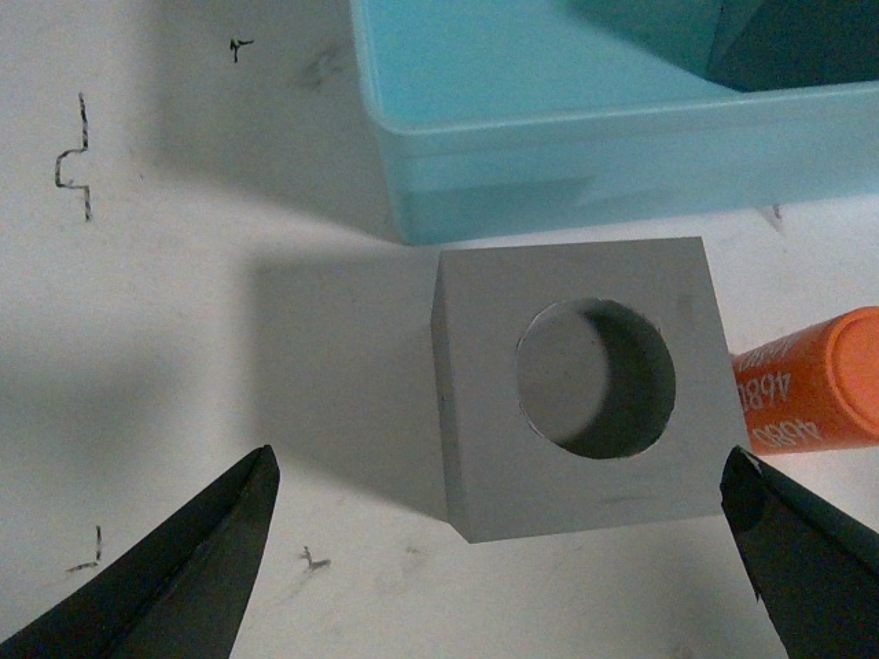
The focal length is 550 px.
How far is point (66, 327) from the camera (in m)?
0.243
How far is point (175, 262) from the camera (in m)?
0.254
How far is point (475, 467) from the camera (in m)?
0.159
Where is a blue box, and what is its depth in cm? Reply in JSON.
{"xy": [609, 89], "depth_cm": 29.3}
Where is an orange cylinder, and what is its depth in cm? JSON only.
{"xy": [811, 383], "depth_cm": 18.1}
